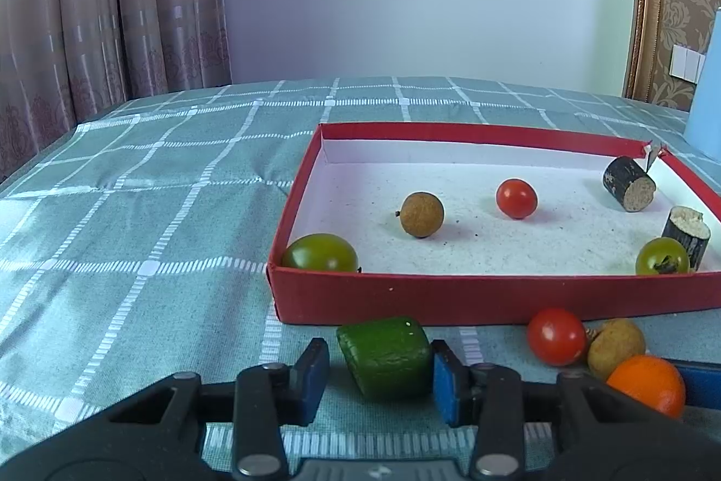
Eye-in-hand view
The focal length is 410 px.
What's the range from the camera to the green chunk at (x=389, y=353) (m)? About 0.134 m
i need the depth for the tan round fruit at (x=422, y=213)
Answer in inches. About 9.0 in
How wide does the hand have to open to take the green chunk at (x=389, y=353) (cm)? About 2.9 cm
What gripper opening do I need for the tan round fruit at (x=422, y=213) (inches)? About 1.0 in
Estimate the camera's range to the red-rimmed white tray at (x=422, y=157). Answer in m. About 0.322 m
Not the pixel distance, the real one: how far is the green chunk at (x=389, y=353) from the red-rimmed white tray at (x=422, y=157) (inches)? About 8.7 in
